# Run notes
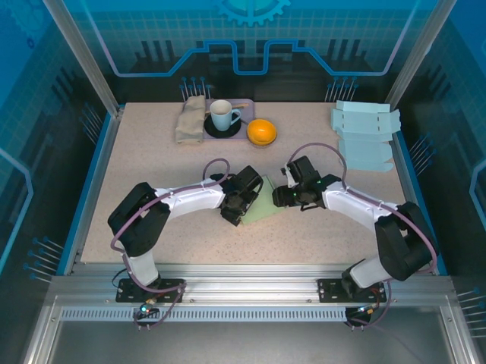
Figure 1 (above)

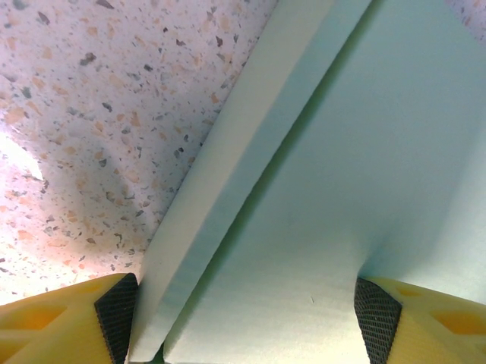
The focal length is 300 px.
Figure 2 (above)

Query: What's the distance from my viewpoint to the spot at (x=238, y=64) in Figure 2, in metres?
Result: roughly 0.088 metres
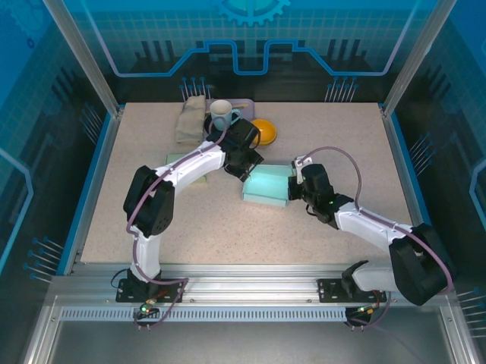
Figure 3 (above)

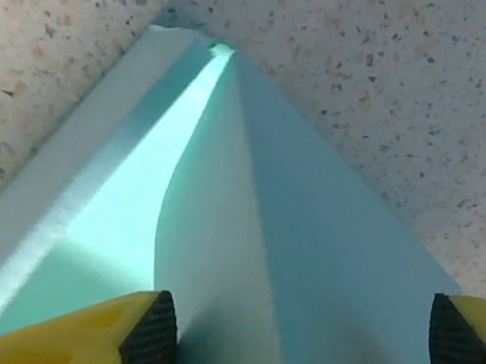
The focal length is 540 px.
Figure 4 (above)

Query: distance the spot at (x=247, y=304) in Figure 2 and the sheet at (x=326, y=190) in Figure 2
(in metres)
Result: roughly 0.040 metres
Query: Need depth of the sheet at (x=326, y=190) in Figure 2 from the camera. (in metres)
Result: roughly 0.078 metres
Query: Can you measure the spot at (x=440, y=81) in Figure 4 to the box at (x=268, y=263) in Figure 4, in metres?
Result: roughly 0.144 metres
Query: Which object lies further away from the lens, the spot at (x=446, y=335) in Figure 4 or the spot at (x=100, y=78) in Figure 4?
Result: the spot at (x=100, y=78) in Figure 4
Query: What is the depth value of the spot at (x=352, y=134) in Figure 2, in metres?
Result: roughly 0.074 metres
